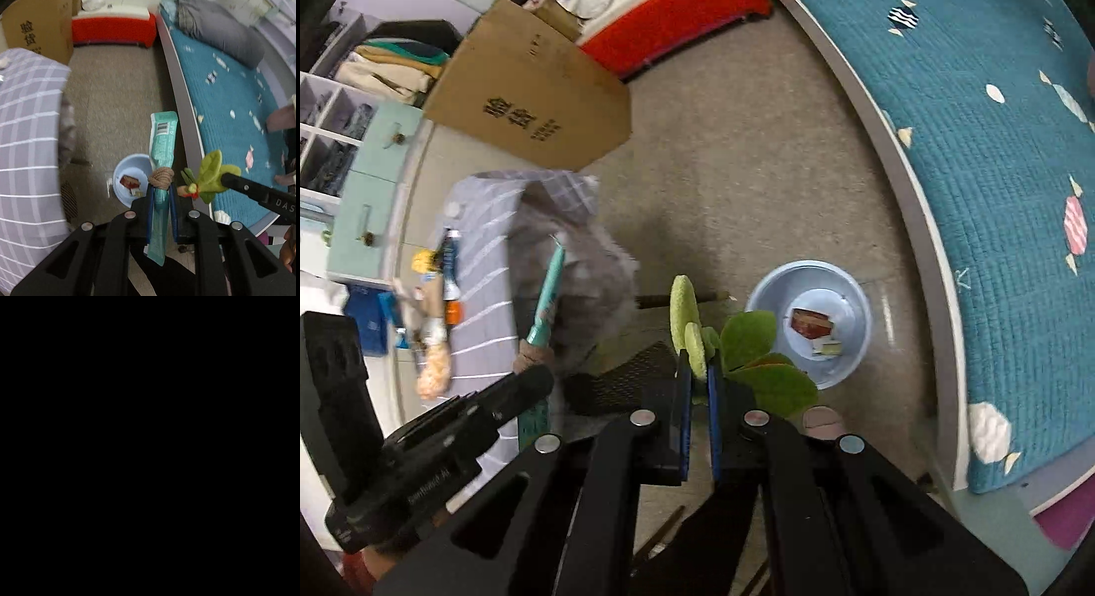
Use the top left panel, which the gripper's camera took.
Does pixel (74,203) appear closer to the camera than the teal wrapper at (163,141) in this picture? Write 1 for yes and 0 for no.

0

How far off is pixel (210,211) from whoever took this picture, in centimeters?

48.5 centimeters.

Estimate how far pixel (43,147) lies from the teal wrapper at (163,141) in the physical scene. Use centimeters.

14.3 centimeters.

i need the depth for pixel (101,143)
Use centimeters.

86.0 centimeters.

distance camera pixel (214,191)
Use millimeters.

163 millimeters.

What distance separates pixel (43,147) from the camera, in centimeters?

13.5 centimeters.

